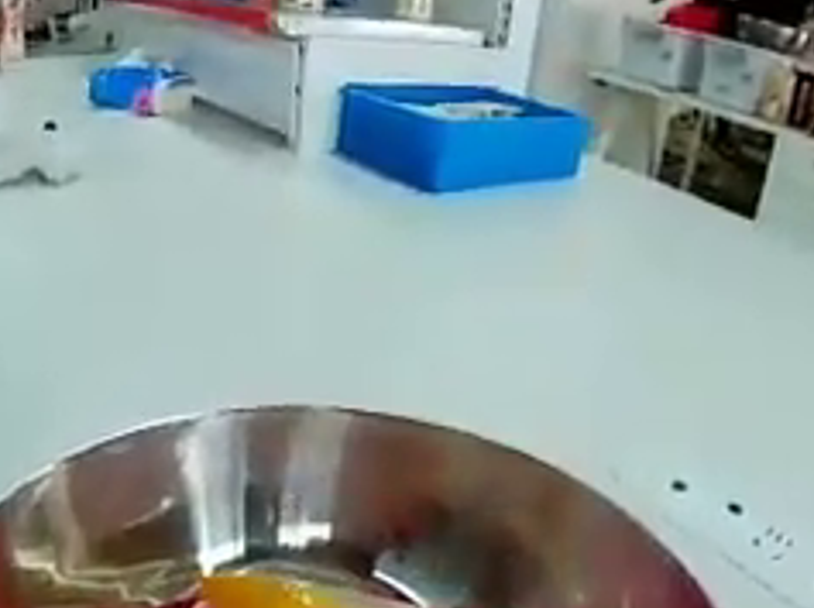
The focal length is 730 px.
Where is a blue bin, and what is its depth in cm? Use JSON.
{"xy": [393, 132], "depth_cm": 80.4}
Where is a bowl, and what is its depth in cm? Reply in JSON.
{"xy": [410, 510], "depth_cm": 22.8}
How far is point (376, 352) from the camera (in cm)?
45.4
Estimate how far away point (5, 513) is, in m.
0.17
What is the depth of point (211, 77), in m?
1.00
